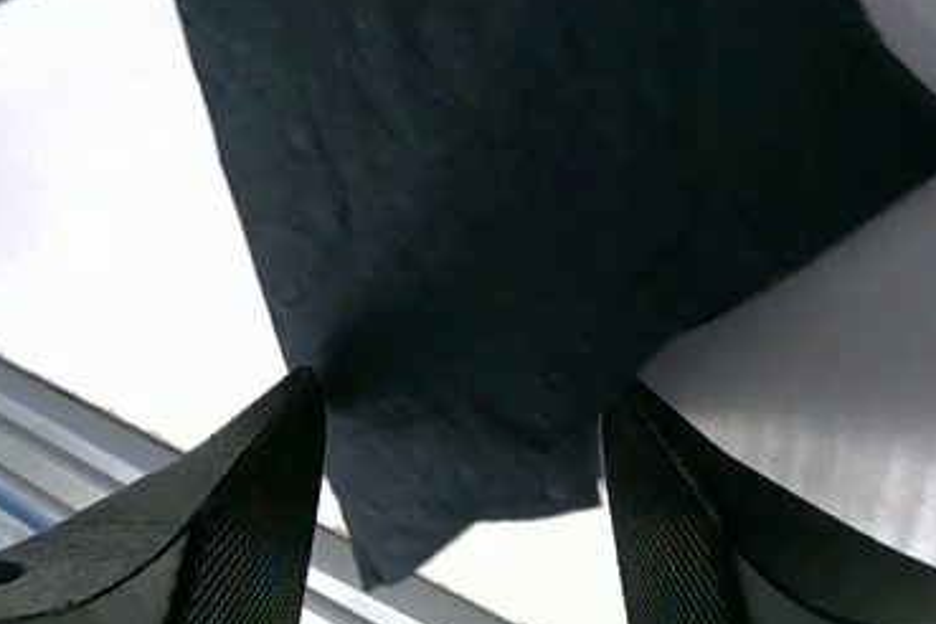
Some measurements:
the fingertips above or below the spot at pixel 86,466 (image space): above
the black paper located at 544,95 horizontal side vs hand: right
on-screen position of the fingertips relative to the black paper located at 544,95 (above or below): below
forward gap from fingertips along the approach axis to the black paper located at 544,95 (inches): 0.7
